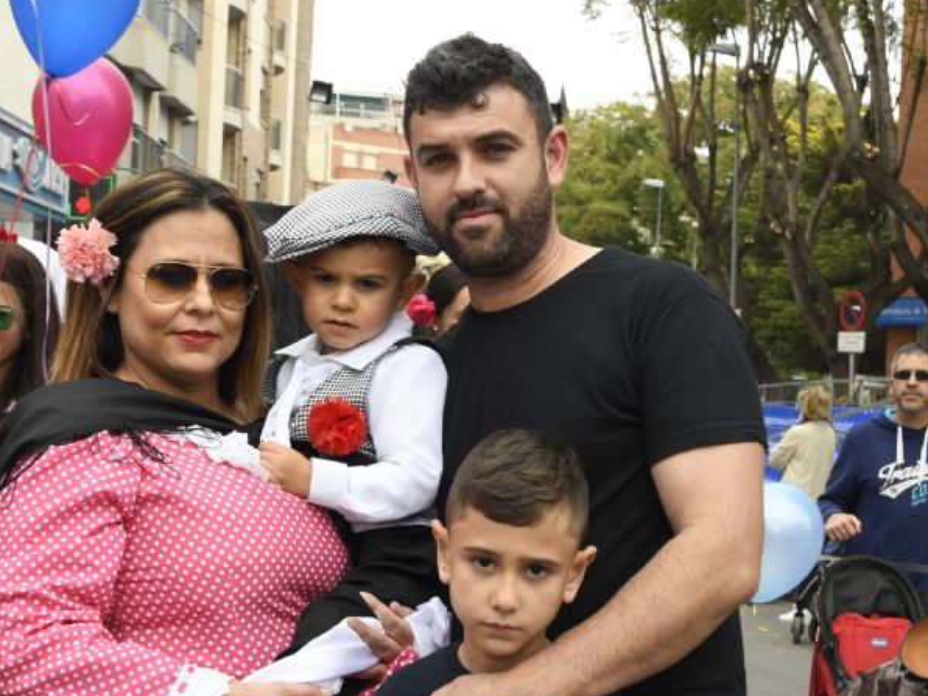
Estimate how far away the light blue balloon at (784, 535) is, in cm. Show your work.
Opposite edges: (783, 481), (771, 603)
True span ≈ 35.6 cm
Apparent span = √((783 − 771)² + (603 − 481)²) = 123 px
Focal length ≈ 1910 px
Depth = focal length × true span ÷ apparent span = 1910 × 35.6 ÷ 123 = 552.8 cm
